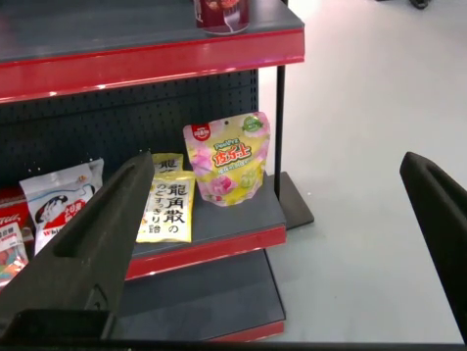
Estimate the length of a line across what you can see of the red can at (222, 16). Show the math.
Actual size ≈ 6.1 cm
Endpoints: (196, 16), (249, 16)
Size in pixels = 249 - 196 = 53 px
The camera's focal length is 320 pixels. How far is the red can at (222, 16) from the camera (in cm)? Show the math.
Depth = focal length × actual size / size in pixels = 320 × 6.1 / 53 = 36.8 cm
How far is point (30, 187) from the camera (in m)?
0.702
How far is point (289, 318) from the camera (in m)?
1.087
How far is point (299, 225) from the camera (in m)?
1.331
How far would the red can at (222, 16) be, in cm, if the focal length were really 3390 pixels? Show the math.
Depth = focal length × actual size / size in pixels = 3390 × 6.1 / 53 = 390.2 cm
